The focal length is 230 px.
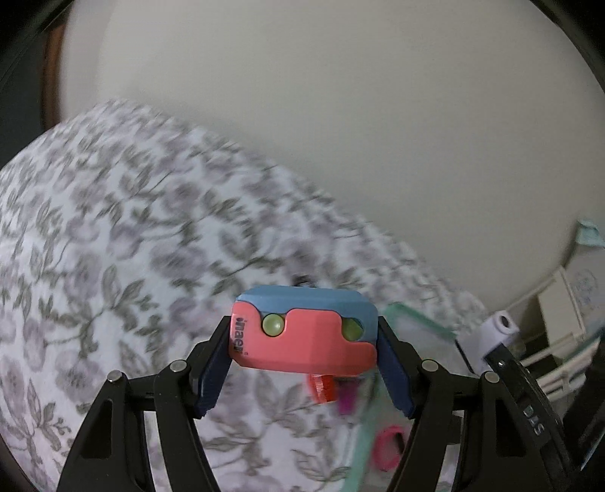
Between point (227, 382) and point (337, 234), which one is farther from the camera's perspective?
point (337, 234)

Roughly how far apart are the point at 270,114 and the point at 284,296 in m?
0.427

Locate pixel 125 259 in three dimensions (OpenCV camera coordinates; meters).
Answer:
(-0.217, -0.001, 0.227)

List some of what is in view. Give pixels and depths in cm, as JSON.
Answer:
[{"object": "floral cloth", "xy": [114, 265], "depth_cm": 21.5}]

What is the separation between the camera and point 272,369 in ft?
0.327

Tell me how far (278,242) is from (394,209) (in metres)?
0.271

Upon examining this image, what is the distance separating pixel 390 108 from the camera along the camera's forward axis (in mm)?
332

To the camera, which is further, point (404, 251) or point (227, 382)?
point (404, 251)

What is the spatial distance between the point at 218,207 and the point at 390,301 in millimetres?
311

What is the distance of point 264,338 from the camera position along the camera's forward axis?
0.331 ft

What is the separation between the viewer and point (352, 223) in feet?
1.425

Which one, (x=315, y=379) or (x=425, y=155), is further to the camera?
(x=425, y=155)

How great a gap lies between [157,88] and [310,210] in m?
0.521

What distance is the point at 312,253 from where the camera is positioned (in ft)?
1.137

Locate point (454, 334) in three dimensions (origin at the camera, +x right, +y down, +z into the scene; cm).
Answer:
(28.6, 13.9, 35.0)

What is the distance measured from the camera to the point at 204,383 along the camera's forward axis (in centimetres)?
6.9

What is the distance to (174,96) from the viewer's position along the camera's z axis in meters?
0.398

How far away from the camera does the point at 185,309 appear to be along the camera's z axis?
23.3cm
